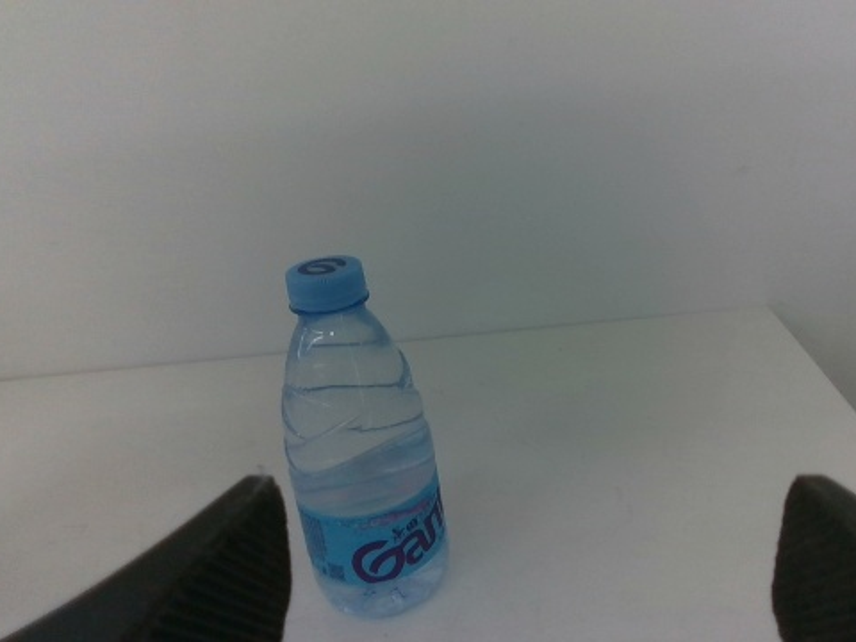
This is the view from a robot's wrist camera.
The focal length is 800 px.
How big is the gap between the gripper tips and the bottle at 357,434, in mm? A rough figure will do. Reply in plain English.

I'd put it at 232mm.

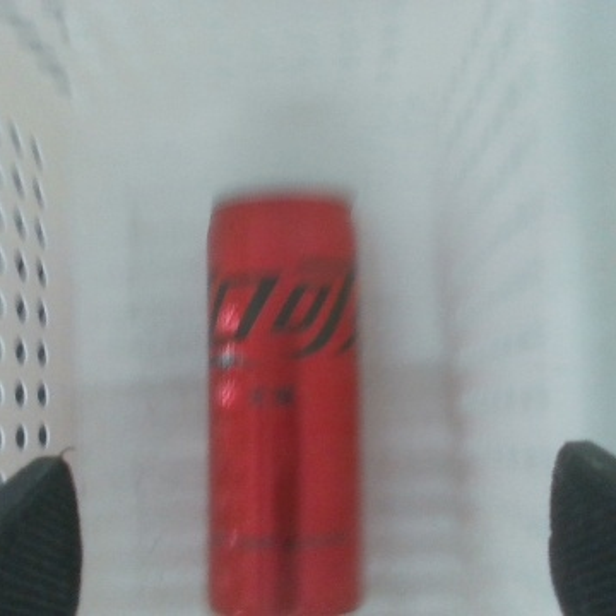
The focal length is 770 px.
How big is the gap between the gripper tips and the red can at 283,290, in mm? A rough figure will do. Reply in plain English.

I'd put it at 126mm.

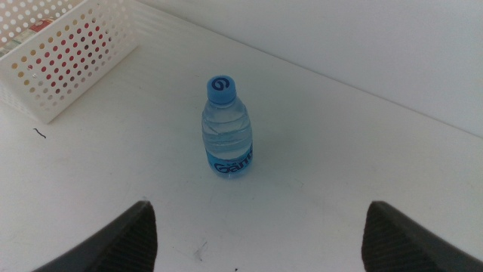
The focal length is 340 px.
How big is the gap between the gripper tips and the bottle at 225,120, in mm? A rough figure will do. Reply in plain English.

I'd put it at 285mm.

